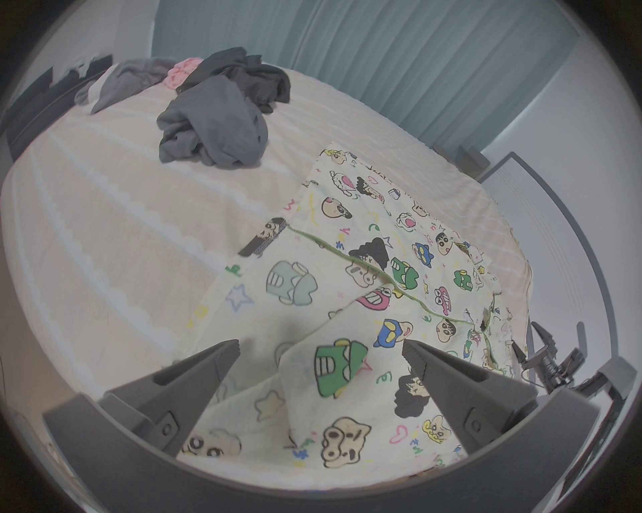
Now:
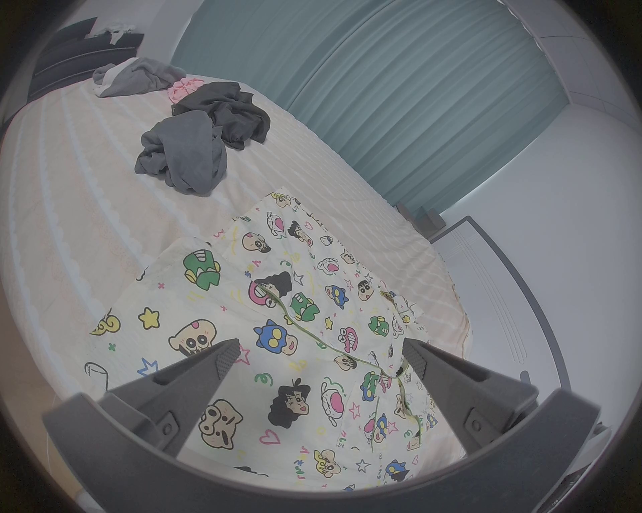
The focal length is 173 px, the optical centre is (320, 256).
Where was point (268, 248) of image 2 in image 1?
[349, 213]
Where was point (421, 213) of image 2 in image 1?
[461, 153]
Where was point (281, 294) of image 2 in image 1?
[382, 265]
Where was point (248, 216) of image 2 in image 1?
[313, 179]
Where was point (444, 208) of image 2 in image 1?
[484, 146]
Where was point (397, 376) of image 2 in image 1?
[482, 330]
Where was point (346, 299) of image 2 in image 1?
[431, 255]
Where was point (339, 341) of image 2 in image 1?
[437, 304]
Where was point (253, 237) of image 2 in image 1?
[333, 201]
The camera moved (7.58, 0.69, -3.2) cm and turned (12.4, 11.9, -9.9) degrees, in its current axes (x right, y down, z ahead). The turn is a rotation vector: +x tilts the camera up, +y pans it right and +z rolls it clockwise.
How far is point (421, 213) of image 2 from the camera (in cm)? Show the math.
In image 1: (461, 153)
Lens distortion: too large to triangulate
Depth ≈ 152.5 cm
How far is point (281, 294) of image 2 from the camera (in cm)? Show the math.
In image 1: (382, 265)
Lens distortion: small
With the camera's turn undone = (382, 265) rotated by (-12.4, -11.9, 9.9) degrees = (340, 310)
Parallax in x = 340 - 281 = 59 px
Pixels from centre = 340 - 320 = 20 px
Depth = (focal length · move right - pixels from centre · move ahead) / parallax = (173 · 7.58 - 20 · (-3.2)) / 59 = (1311.34 - (-64)) / 59 = 1375.34 / 59 = 23.3 cm
